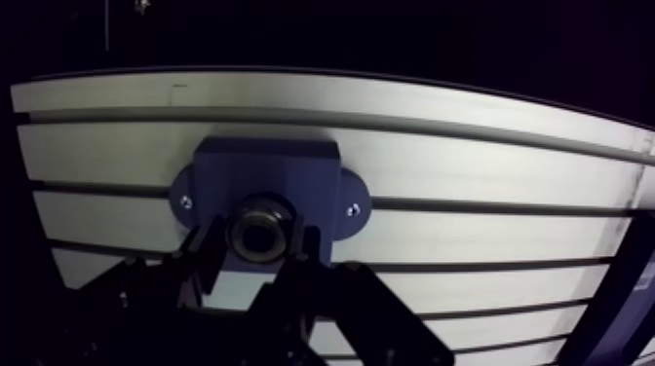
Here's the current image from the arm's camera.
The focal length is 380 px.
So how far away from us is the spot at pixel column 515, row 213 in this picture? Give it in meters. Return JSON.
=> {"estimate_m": 0.235}
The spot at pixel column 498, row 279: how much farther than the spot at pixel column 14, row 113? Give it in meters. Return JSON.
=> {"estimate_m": 0.076}
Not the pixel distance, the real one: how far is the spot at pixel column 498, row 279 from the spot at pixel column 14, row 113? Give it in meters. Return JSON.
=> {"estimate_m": 0.375}
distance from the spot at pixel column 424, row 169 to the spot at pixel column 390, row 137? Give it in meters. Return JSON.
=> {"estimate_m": 0.030}
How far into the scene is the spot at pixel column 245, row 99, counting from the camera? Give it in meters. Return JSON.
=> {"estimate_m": 0.193}
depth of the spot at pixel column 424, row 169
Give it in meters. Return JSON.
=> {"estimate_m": 0.216}
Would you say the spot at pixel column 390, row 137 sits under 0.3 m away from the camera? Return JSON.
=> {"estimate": true}
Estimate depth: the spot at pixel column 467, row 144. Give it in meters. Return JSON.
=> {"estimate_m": 0.210}
